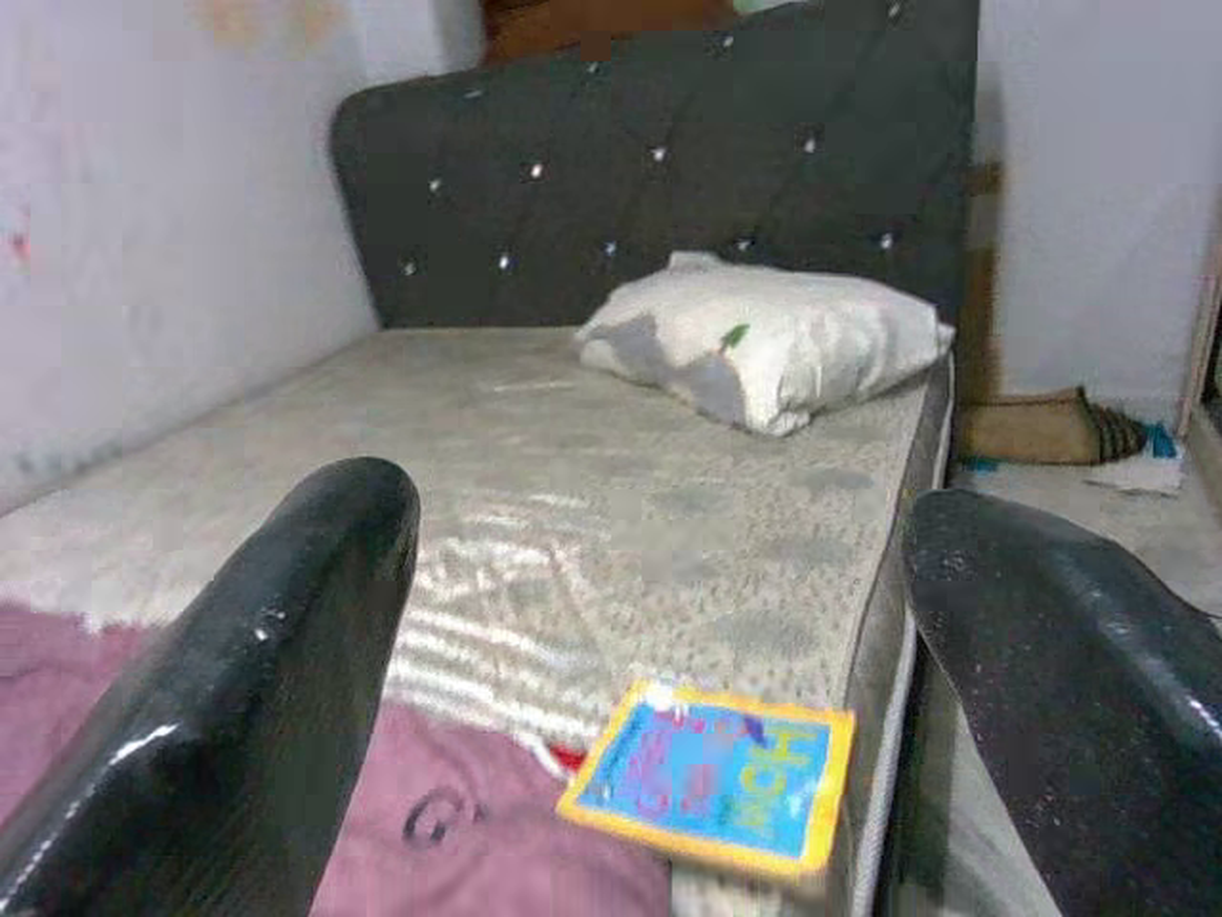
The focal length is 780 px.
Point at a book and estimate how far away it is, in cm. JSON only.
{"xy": [732, 772], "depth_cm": 55.6}
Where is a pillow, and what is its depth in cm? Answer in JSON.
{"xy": [772, 344], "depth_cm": 110.3}
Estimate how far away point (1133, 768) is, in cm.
6.3
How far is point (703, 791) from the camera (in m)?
0.54
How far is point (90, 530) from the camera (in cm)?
112.0
